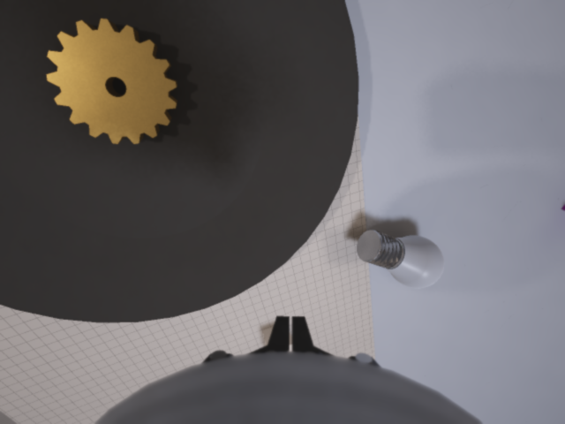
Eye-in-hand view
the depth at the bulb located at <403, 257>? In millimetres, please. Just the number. 216
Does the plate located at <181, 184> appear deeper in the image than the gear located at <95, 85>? yes
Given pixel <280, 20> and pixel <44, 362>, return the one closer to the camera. pixel <280, 20>
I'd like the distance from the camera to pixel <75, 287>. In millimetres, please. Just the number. 173
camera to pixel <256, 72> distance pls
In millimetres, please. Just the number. 161
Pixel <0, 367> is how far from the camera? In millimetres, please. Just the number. 200
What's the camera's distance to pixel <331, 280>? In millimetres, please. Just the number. 253
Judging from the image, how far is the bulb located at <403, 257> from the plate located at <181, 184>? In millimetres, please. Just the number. 168
